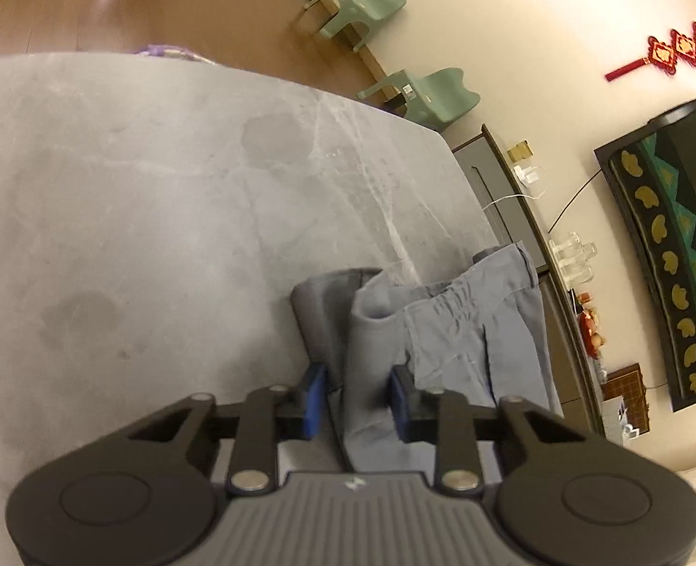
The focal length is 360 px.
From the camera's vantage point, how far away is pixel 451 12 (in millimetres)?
1553

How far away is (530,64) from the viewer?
56.07 inches

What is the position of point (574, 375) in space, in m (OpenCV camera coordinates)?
(0.992, 0.398, 1.309)

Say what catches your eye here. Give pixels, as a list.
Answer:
- dark wall hanging (677, 255)
- trousers (473, 331)

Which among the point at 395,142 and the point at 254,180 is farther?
the point at 395,142

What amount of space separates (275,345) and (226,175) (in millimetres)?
106

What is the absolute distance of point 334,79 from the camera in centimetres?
153.3

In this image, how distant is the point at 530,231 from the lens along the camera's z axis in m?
1.359

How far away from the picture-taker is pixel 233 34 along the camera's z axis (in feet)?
3.675

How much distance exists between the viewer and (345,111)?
0.353 metres

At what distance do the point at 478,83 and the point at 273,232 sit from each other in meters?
1.891

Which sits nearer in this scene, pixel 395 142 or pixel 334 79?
pixel 395 142

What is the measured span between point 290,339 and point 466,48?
2.037m

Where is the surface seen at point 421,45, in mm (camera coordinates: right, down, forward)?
(413, -1378, 1717)

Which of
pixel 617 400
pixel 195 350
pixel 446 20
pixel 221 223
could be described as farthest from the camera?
pixel 446 20

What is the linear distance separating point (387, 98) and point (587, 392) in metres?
1.784

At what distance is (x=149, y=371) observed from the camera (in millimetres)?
128

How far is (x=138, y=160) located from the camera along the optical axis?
15.8 cm
